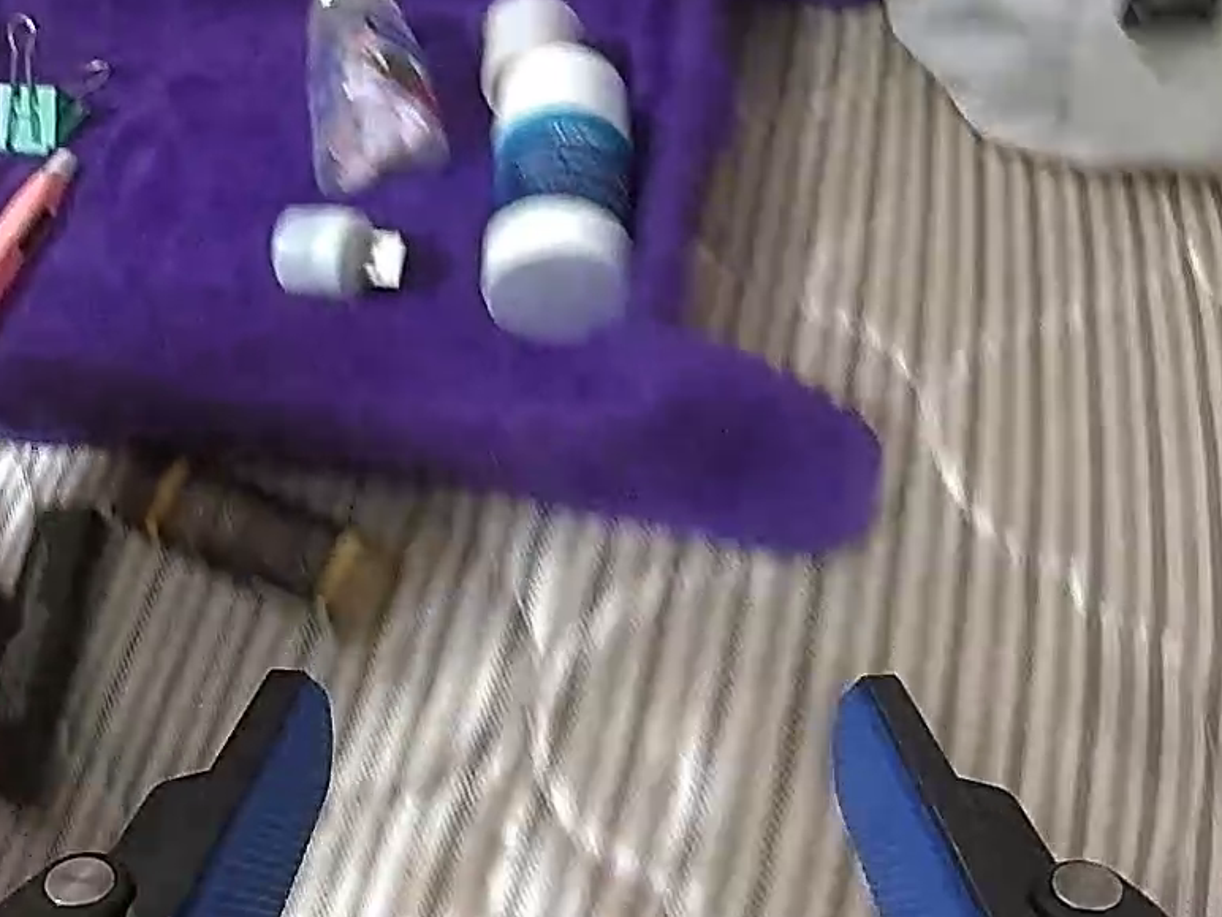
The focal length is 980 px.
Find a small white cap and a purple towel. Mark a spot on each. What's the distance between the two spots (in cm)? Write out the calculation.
Small white cap: pixel (559, 266), depth ≈ 21.8 cm
Purple towel: pixel (146, 323), depth ≈ 26.9 cm
Offset in the image plane ≈ 12.5 cm
Depth offset = 26.9 - 21.8 = 5.1 cm
Total distance = √(offset in the image plane² + depth offset²) = √(12.5² + 5.1²) = 13.5 cm
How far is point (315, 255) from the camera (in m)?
0.245
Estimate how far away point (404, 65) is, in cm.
27.6
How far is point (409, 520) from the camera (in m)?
0.229
